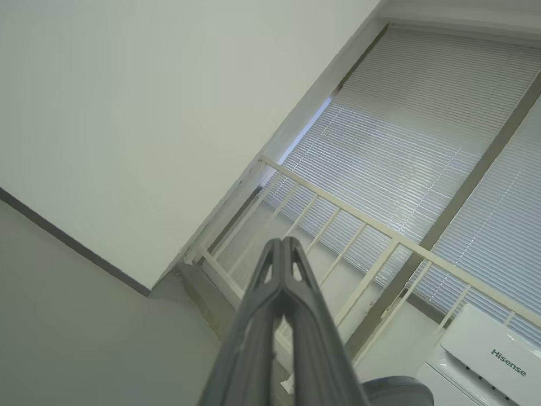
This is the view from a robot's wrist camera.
The railing at pixel (397, 238) appears at a camera distance of 36.9 in.
Measured from the camera, the spot at pixel (7, 182) is 43.0 in away.
Compared with the spot at pixel (462, 212), the spot at pixel (178, 232) is farther from the lens by 11.3 in.
In the comparison between the spot at pixel (272, 184) and the spot at pixel (277, 97), the closer to the camera is the spot at pixel (277, 97).
